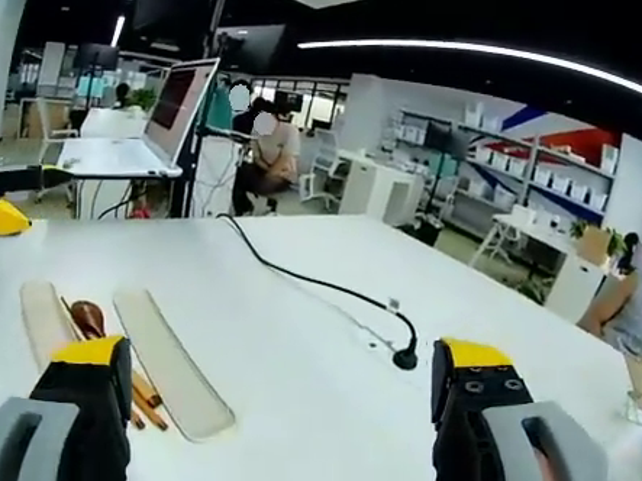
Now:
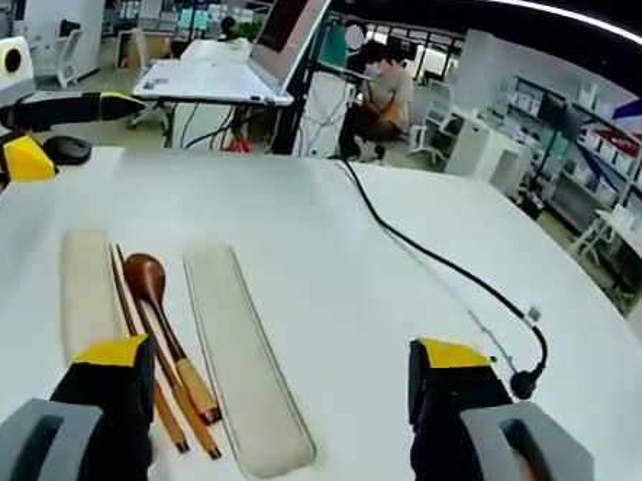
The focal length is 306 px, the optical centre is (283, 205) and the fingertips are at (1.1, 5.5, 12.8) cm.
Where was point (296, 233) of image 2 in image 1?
[195, 277]
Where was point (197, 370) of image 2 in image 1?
[137, 372]
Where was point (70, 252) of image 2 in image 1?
[27, 302]
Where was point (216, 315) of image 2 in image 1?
[145, 338]
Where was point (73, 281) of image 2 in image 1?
[33, 324]
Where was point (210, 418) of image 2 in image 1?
[154, 402]
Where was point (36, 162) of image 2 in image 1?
[15, 220]
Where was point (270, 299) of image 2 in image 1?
[182, 323]
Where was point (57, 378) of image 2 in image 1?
[35, 381]
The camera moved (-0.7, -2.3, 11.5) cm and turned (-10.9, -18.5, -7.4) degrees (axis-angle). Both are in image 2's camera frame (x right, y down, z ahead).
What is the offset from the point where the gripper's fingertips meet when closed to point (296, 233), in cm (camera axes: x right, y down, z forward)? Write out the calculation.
Same point in image 1: (195, 277)
Lens distortion: too large to triangulate
Depth by eye ≈ 38.6 cm
Right of the camera = (x - centre x) * depth / focal length = (296 - 283) * 38.6 / 306 = 1.6 cm
Down from the camera = (y - centre y) * depth / focal length = (233 - 205) * 38.6 / 306 = 3.5 cm
From the fingertips = (right, down, depth) - fingertips = (1.6, 3.5, 38.6) - (1.1, 5.5, 12.8) = (0.5, -2.0, 25.8) cm
If I closed now, would that point be between the fingertips? no
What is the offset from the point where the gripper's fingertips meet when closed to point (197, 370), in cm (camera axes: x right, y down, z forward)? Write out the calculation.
Same point in image 1: (137, 372)
Lens distortion: too large to triangulate
Depth by eye ≈ 20.4 cm
Right of the camera ≈ -6.6 cm
Down from the camera ≈ 12.7 cm
From the fingertips = (right, down, depth) - fingertips = (-6.6, 12.7, 20.4) - (1.1, 5.5, 12.8) = (-7.7, 7.2, 7.6) cm
If I closed now, would that point be between the fingertips? no
